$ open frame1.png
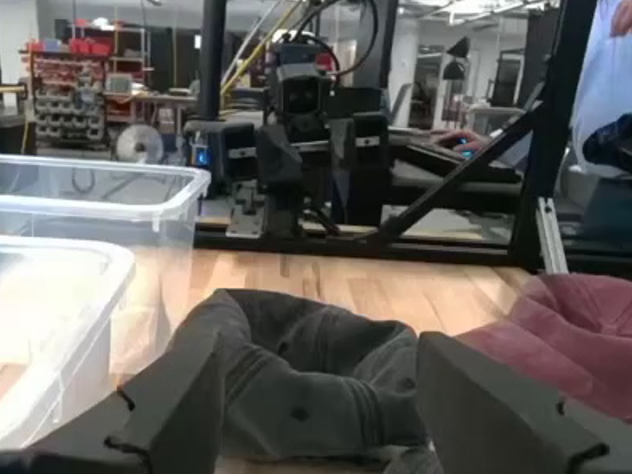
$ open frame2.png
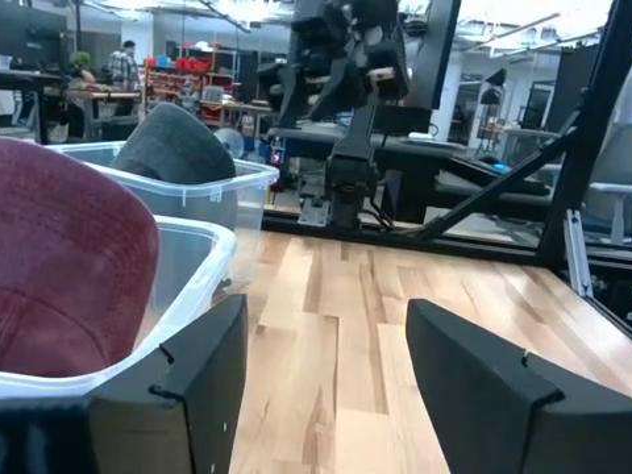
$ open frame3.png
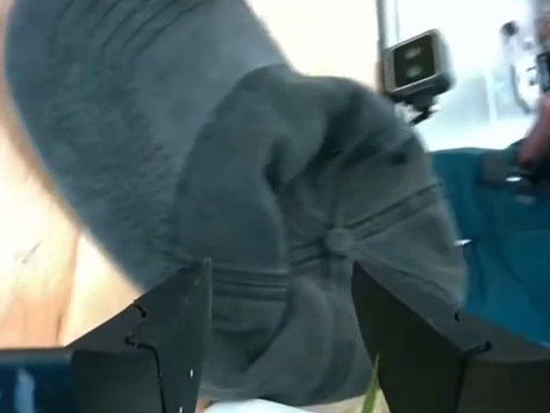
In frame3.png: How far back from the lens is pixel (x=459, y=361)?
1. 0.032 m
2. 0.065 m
2
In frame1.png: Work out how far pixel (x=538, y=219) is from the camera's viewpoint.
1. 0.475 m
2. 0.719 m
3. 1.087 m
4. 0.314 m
2
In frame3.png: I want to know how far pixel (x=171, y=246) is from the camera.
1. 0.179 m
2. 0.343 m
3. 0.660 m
1
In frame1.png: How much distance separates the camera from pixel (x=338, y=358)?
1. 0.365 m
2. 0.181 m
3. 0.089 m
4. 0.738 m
1
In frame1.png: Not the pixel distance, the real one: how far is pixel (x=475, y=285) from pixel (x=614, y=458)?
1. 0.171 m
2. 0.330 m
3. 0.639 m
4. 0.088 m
3
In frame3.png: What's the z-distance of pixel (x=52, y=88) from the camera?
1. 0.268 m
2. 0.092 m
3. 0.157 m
3
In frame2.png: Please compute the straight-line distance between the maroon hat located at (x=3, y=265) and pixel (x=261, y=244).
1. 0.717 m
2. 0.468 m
2
